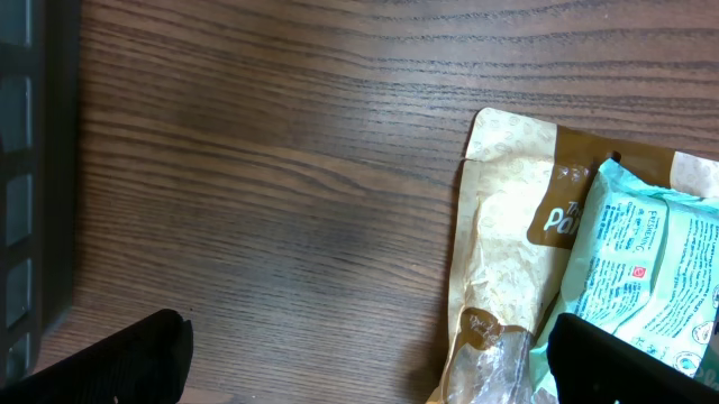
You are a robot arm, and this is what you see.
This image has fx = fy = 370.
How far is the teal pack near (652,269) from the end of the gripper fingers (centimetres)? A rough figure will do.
about 16 centimetres
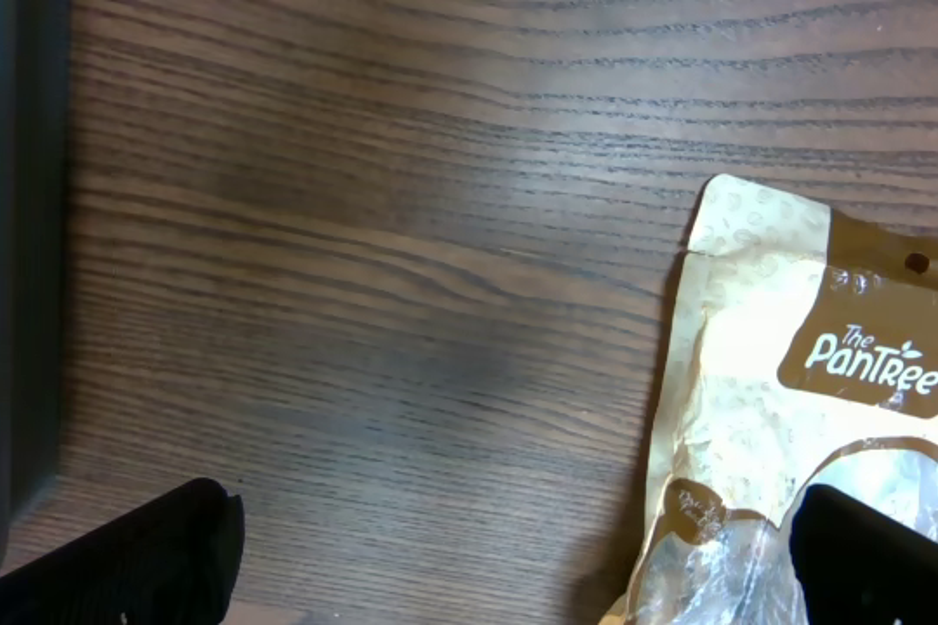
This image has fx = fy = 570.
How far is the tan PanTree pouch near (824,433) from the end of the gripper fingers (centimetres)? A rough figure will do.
about 16 centimetres
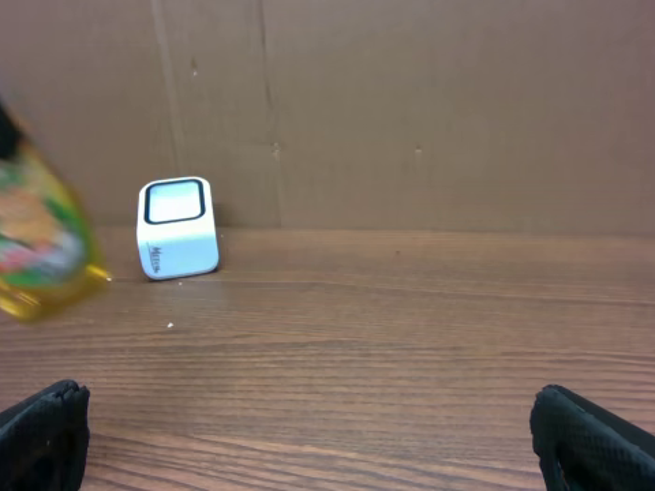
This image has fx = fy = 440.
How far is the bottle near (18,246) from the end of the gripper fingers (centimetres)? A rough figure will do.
about 20 centimetres
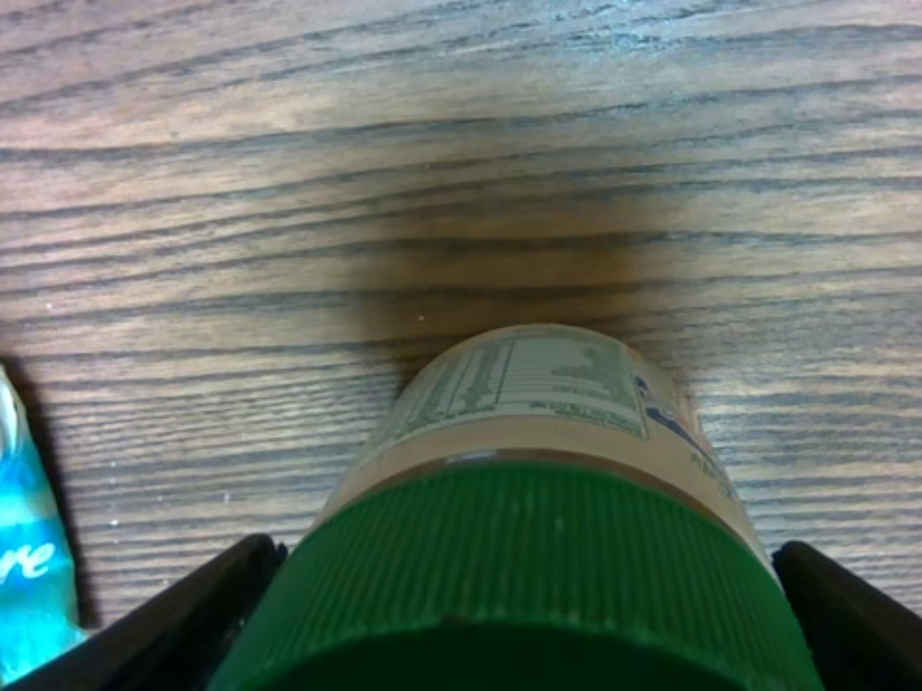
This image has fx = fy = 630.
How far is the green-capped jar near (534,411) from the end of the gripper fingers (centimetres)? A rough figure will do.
about 3 centimetres
